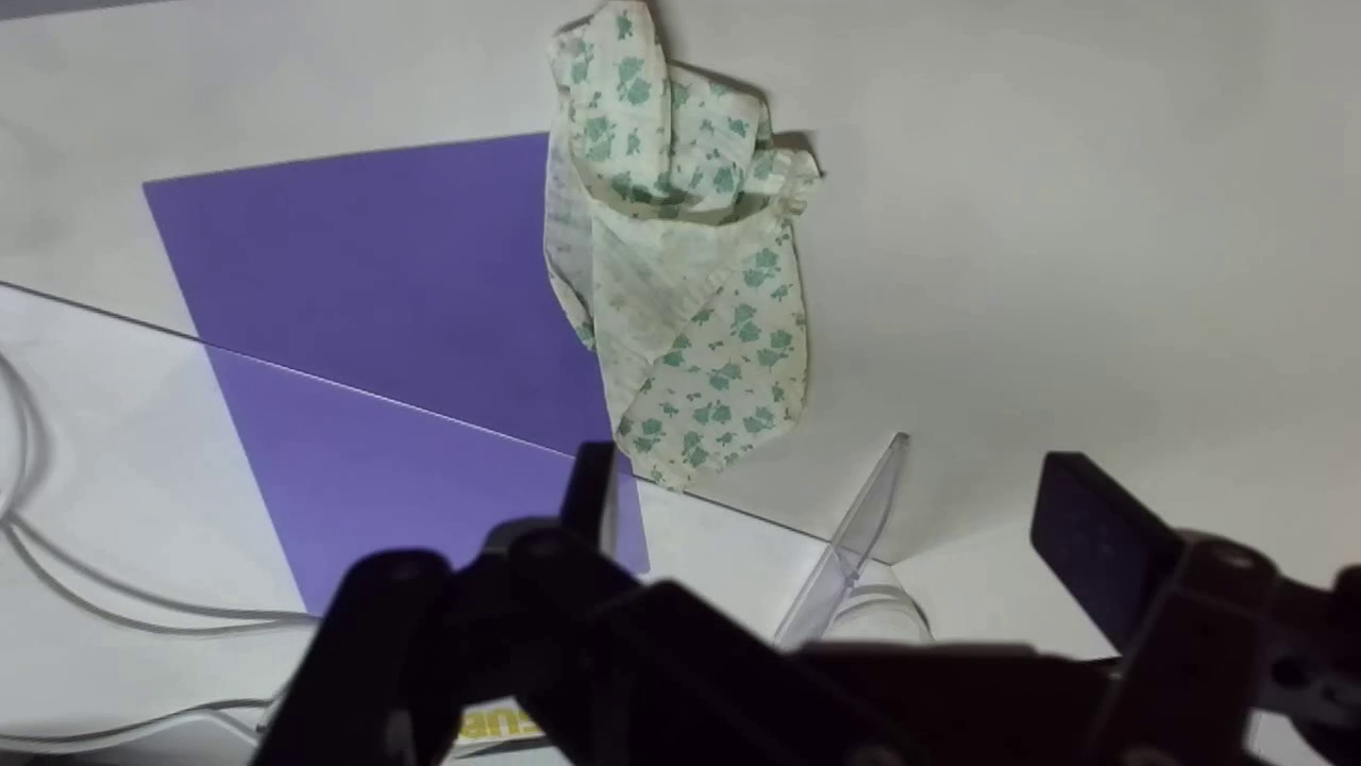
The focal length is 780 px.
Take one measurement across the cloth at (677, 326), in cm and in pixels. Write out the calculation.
True size ≈ 28.0 cm
Edge pixels: (673, 487), (686, 69)
Apparent size = √((686 - 673)² + (487 - 69)²) = 418 px
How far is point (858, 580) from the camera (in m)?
0.61
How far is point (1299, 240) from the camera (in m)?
0.53
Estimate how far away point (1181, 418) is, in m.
0.58
